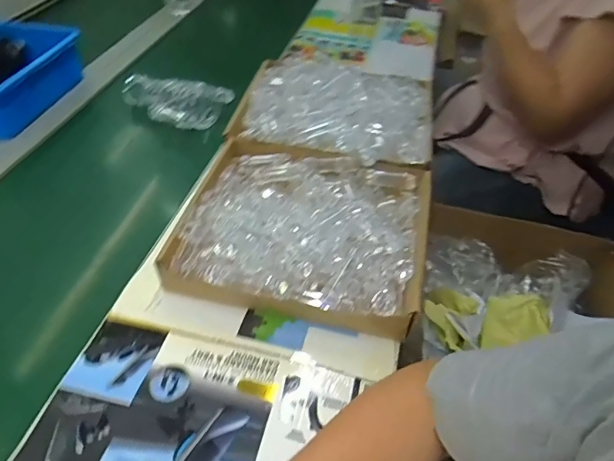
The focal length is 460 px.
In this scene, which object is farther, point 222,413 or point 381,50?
point 381,50

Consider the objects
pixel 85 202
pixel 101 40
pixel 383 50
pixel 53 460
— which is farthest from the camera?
pixel 101 40

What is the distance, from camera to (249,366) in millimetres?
507

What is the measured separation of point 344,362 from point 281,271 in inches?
4.85

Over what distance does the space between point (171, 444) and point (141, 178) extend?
1.811ft

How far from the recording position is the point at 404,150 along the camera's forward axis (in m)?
0.703

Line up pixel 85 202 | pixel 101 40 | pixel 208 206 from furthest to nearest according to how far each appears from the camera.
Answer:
pixel 101 40
pixel 85 202
pixel 208 206

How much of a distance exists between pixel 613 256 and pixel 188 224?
682 mm

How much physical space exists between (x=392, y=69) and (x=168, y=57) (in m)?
0.612

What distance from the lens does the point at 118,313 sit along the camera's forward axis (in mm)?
545

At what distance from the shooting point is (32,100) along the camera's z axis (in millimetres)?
838

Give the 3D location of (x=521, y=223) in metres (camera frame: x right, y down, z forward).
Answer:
(0.365, -0.012, 0.793)

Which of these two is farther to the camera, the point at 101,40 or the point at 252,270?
the point at 101,40

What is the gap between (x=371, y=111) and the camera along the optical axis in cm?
74.8

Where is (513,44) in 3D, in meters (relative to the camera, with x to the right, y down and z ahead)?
(0.344, -0.310, 0.783)

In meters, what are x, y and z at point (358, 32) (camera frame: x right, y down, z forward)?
(0.119, -0.462, 1.093)

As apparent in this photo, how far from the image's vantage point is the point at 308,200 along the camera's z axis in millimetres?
638

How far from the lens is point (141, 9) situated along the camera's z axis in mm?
1486

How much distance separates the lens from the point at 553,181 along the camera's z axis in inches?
34.64

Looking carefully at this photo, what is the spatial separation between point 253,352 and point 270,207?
19.1cm

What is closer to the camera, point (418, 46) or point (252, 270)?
point (252, 270)

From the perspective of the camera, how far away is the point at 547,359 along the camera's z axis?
325 mm

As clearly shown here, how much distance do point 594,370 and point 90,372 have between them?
0.457m
